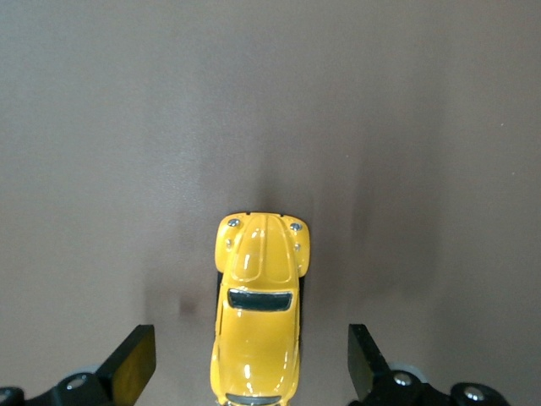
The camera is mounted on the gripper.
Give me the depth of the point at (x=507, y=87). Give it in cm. 17.0
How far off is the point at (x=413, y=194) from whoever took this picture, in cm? 17.3
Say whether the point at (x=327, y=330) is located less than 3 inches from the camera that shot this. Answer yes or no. no
